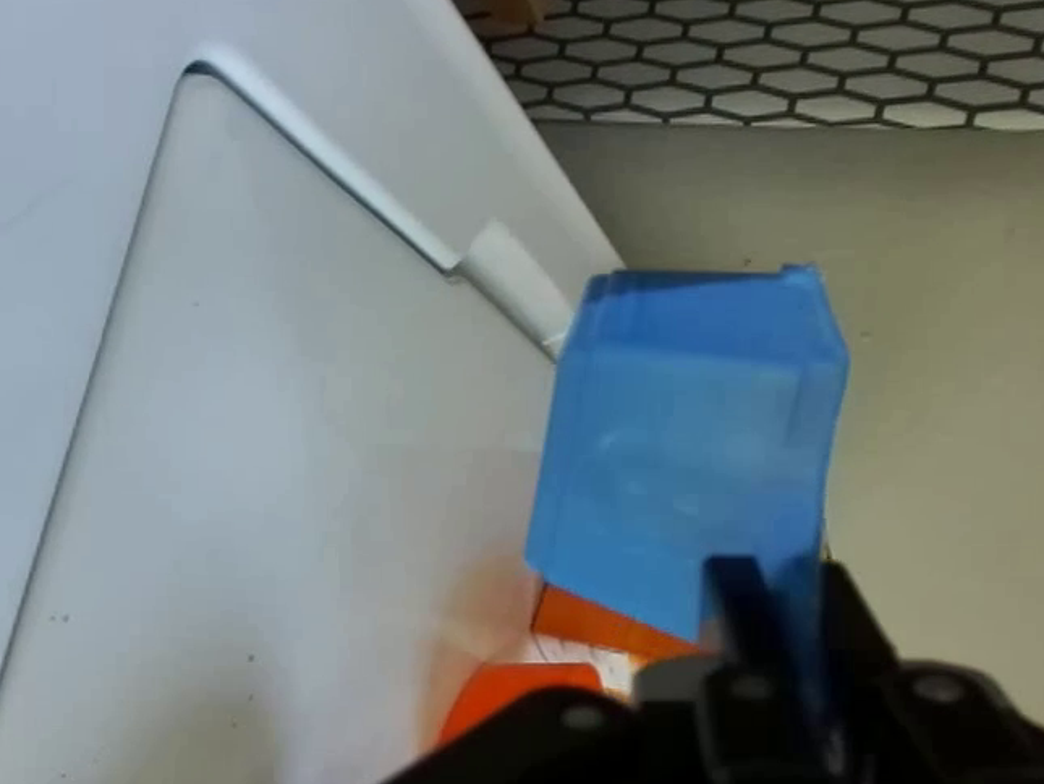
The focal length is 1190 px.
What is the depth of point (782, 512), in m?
0.17
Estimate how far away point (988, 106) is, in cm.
83.8
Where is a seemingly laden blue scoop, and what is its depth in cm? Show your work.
Location: (698, 391)
Edges: (663, 628), (712, 274)
Apparent size = sqrt((712 - 663)**2 + (628 - 274)**2) = 357 px
Actual size ~ 5.4 cm
Distance = focal length * actual size / apparent size = 1190 * 5.4 / 357 = 18.0 cm
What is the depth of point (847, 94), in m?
0.87
